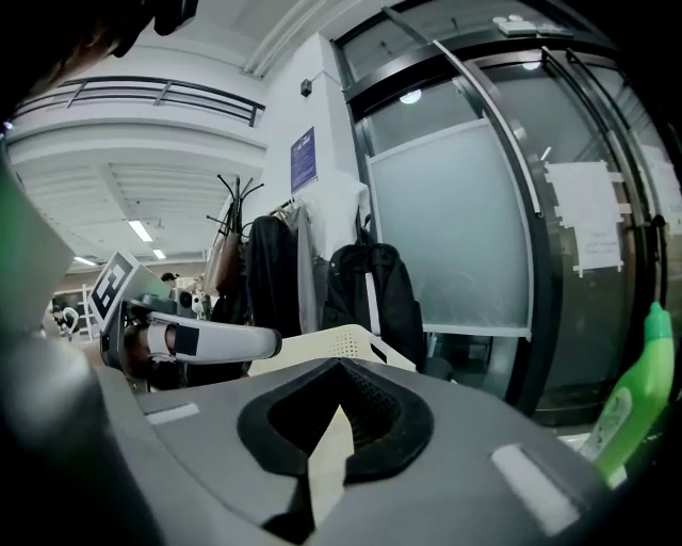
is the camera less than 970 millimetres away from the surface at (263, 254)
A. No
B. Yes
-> B. Yes
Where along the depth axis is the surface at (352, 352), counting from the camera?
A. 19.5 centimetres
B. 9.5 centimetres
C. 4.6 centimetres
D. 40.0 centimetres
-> D. 40.0 centimetres
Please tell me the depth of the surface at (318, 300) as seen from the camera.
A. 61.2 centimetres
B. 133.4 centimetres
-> A. 61.2 centimetres
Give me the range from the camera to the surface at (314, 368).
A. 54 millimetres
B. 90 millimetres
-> B. 90 millimetres
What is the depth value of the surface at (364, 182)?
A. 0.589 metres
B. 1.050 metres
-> B. 1.050 metres
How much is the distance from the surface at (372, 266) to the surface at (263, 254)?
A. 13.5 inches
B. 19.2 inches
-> B. 19.2 inches
